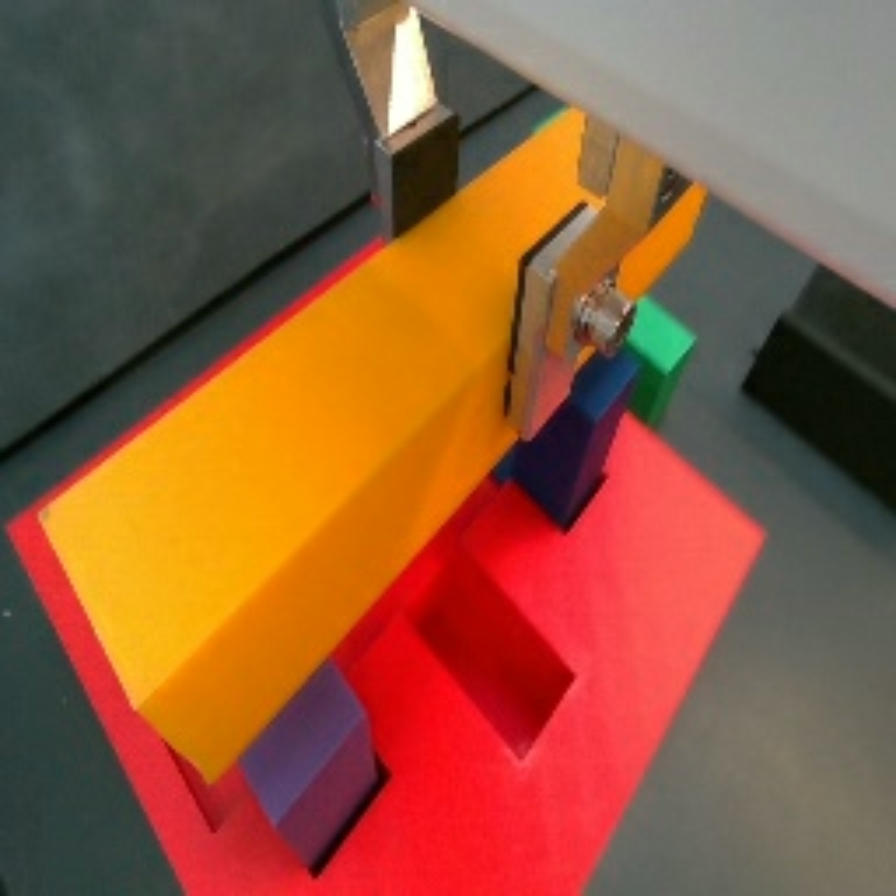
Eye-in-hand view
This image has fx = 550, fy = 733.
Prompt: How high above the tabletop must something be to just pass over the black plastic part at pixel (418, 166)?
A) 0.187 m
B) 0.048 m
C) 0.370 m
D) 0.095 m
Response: A

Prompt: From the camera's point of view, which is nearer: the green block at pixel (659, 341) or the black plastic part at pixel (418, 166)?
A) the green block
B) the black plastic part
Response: B

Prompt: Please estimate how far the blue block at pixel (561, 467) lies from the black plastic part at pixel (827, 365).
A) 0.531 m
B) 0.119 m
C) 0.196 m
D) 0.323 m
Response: C

